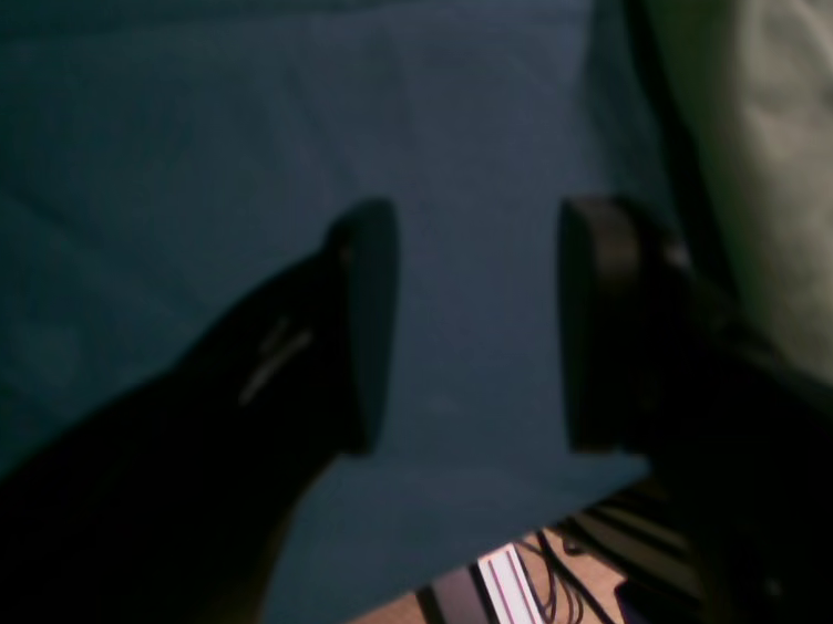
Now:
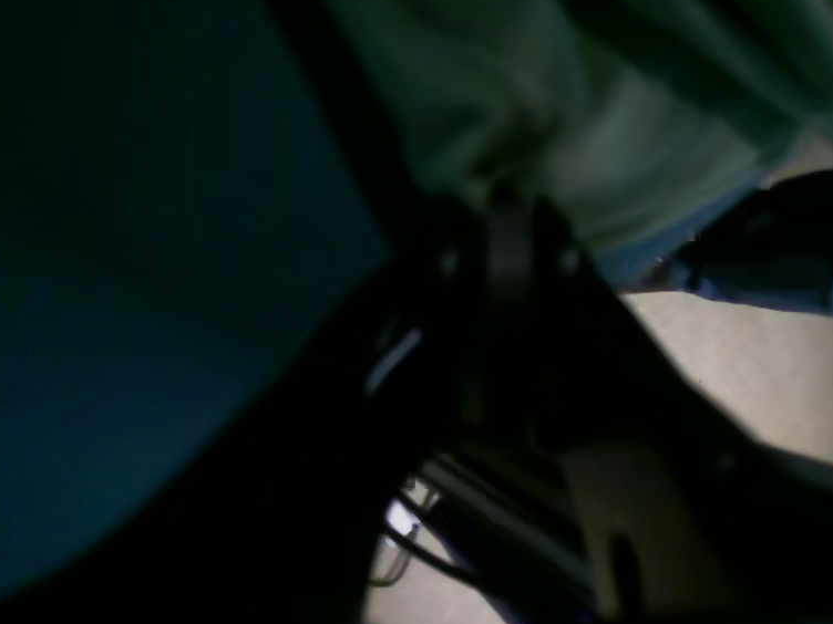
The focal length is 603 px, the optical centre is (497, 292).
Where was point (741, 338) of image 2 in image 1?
out of view
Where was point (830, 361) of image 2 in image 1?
out of view
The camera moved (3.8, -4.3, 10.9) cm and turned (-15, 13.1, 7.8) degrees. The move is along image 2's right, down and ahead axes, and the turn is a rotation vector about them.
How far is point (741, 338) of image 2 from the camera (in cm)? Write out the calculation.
In image 1: out of view, so can't triangulate
Depth by eye ≈ 130.2 cm
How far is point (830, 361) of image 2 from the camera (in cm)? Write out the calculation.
In image 1: out of view, so can't triangulate
Depth by eye ≈ 149.3 cm
